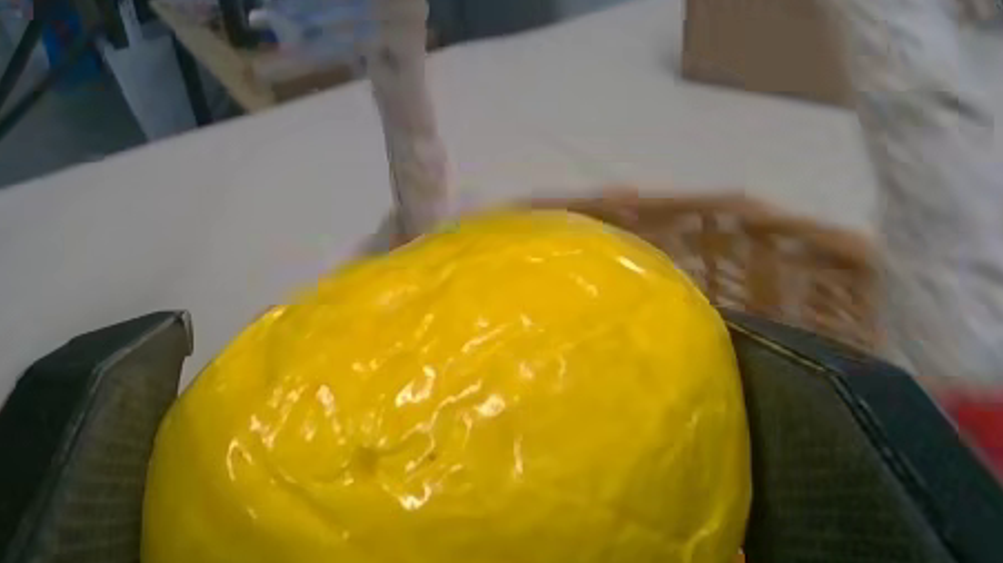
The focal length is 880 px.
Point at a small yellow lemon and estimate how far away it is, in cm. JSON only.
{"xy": [450, 490], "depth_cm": 6.9}
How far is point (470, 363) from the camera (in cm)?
7.6
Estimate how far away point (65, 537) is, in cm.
6.3
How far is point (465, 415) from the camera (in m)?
0.073
